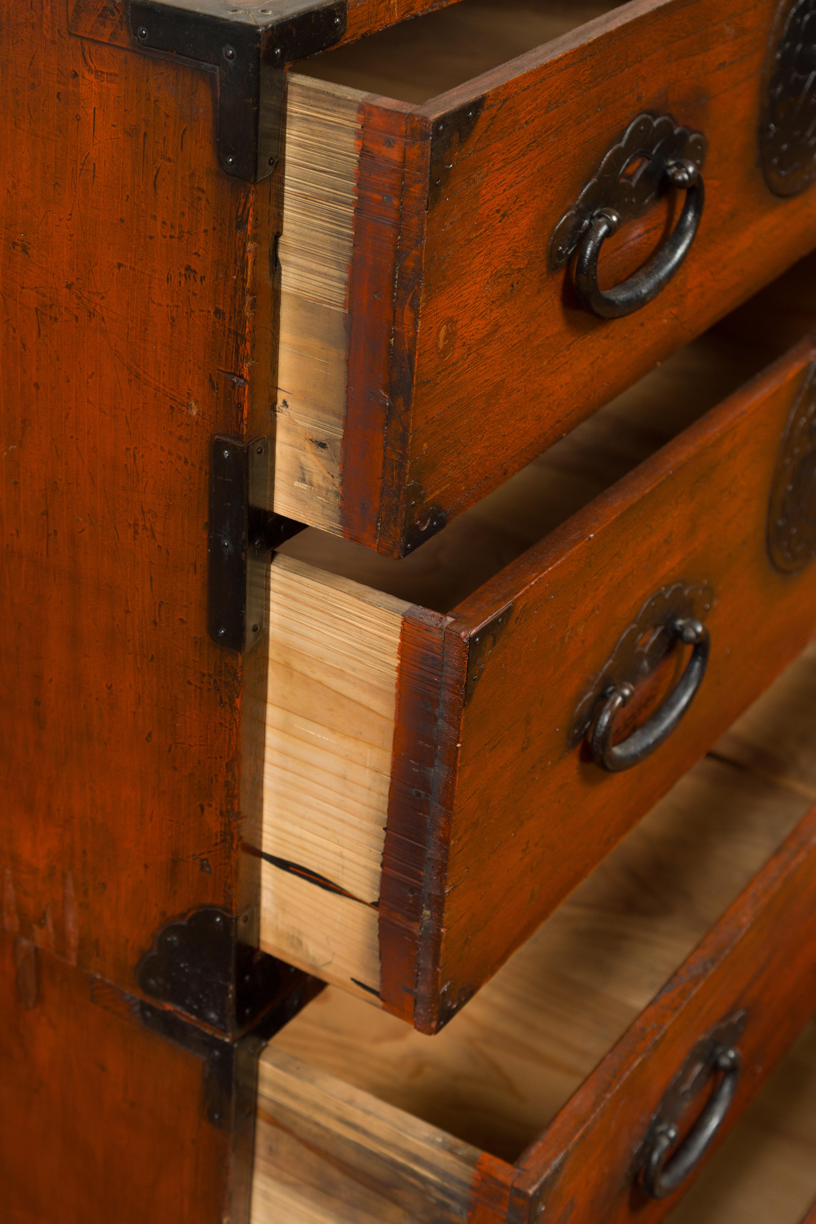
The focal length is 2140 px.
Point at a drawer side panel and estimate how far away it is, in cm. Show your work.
Position in the image: (328, 770)
Opposite edges: (324, 979), (328, 575)
Apparent span = sqrt((328 - 324)^2 + (979 - 575)^2) = 404 px
True span ≈ 19.4 cm
Distance = focal length * true span / apparent span = 2140 * 19.4 / 404 = 102.8 cm
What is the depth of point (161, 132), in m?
0.914
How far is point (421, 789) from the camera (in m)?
0.995
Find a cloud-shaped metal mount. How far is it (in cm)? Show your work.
Position in the image: (628, 178)
Opposite edges: (549, 251), (686, 127)
Apparent span = sqrt((686 - 549)^2 + (251 - 127)^2) = 185 px
True span ≈ 8.8 cm
Distance = focal length * true span / apparent span = 2140 * 8.8 / 185 = 101.8 cm
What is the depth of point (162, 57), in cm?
89.9
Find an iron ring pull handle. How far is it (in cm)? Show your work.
Position in the image: (650, 269)
Opposite edges: (587, 309), (702, 183)
Apparent span = sqrt((702 - 587)^2 + (309 - 183)^2) = 171 px
True span ≈ 8.3 cm
Distance = focal length * true span / apparent span = 2140 * 8.3 / 171 = 103.9 cm
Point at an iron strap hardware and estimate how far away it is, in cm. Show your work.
Position in the image: (241, 541)
Opposite edges: (236, 649), (244, 443)
Apparent span = sqrt((244 - 236)^2 + (649 - 443)^2) = 206 px
True span ≈ 9.5 cm
Distance = focal length * true span / apparent span = 2140 * 9.5 / 206 = 98.7 cm
